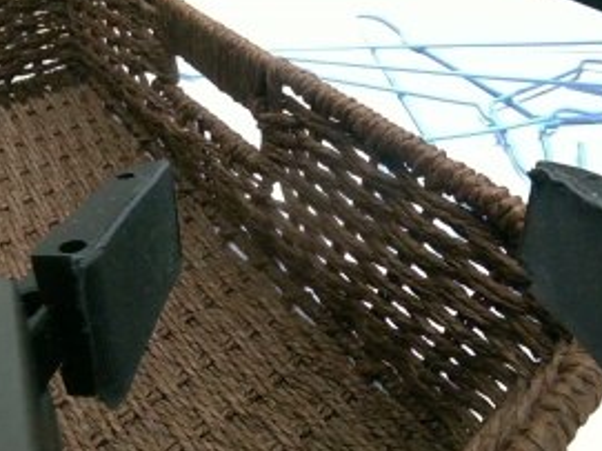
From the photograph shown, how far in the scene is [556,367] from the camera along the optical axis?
0.331 feet

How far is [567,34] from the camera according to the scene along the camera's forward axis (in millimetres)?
496

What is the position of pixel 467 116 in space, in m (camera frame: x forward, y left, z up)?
(0.377, -0.132, 0.086)

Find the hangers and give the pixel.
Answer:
(469, 89)

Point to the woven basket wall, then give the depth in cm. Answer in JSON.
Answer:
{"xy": [372, 223], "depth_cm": 17.5}

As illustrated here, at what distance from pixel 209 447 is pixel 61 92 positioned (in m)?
0.281

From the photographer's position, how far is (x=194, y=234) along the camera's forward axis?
26.9cm

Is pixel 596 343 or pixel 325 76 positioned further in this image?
pixel 325 76

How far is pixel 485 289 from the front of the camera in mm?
145

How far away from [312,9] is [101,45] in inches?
9.80

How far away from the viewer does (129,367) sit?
85 millimetres

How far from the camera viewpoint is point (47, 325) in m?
0.074

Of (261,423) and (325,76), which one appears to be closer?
(261,423)

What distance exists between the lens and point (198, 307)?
0.236 m

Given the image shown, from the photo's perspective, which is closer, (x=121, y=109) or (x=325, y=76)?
(x=121, y=109)

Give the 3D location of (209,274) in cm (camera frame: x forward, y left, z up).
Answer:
(25.0, 4.7, -2.5)

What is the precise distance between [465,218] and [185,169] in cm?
18.5

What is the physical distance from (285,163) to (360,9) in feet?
1.186

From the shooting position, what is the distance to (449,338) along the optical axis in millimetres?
165
